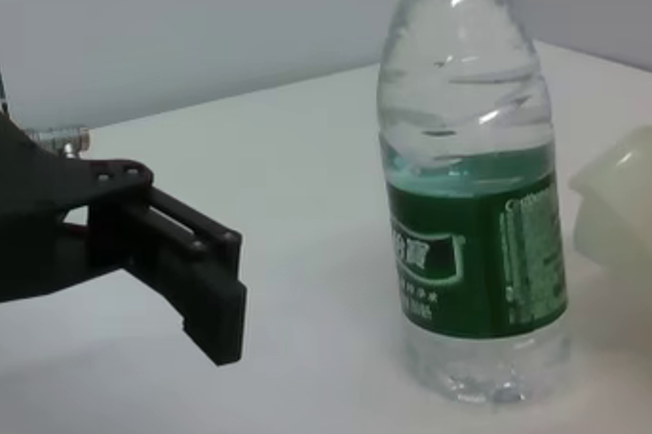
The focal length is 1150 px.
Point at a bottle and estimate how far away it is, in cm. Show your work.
Position in the image: (462, 99)
Endpoints: (384, 160), (553, 145)
Size in pixels = sqrt((553 - 384)^2 + (160 - 145)^2) = 170 px
True size: about 5.7 cm
Distance = focal length * true size / size in pixels = 1150 * 5.7 / 170 = 38.6 cm
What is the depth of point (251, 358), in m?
0.477
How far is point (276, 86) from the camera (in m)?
0.896
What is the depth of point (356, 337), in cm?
47.9
